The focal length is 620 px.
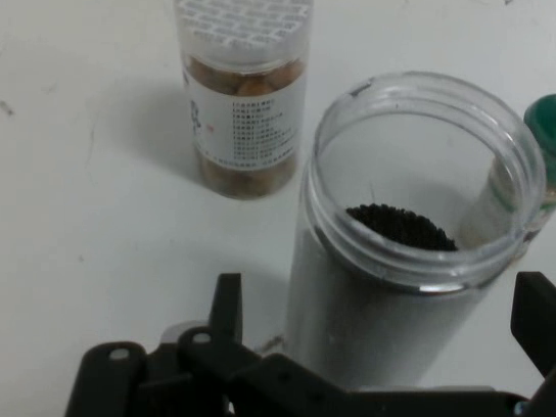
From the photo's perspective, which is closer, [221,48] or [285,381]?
[285,381]

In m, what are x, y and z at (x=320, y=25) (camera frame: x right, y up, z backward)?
(0.031, 0.133, -0.453)

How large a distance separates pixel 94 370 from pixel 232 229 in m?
0.238

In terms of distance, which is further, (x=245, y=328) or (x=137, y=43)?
(x=137, y=43)

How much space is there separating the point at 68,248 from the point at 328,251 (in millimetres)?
218

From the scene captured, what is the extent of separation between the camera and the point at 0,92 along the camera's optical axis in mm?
407

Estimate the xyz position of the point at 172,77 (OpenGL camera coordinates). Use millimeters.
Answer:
(-71, 89, -420)

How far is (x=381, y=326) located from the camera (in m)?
0.192

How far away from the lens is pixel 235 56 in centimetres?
27.6

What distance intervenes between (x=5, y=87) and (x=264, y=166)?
0.627 ft

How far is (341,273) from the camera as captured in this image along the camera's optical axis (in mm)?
176

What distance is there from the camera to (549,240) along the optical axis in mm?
360

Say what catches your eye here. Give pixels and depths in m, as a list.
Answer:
- jar (401, 283): 0.167 m
- small green-capped spice bottle (553, 151): 0.269 m

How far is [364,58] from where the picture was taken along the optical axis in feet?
1.428

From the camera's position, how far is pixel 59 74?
418mm

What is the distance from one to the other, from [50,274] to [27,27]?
0.657ft

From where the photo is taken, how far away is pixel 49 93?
0.408 meters

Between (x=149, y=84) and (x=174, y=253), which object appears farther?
(x=149, y=84)
